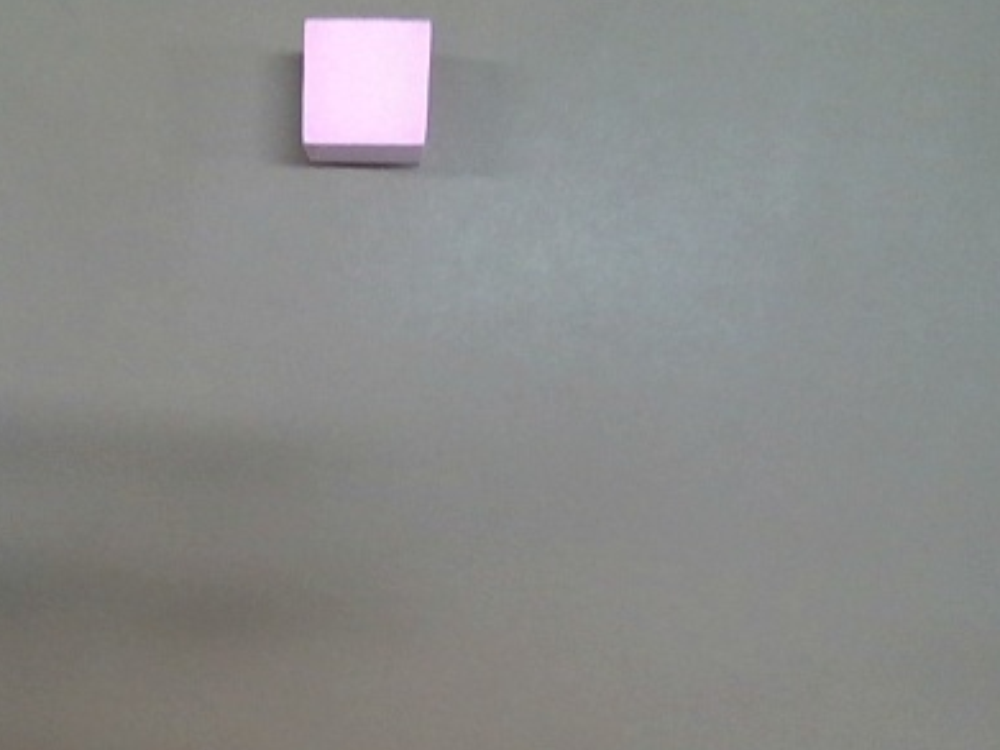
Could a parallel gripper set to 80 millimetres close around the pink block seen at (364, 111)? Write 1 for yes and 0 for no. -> 1
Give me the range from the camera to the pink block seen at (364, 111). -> I'd estimate 48.9 centimetres.
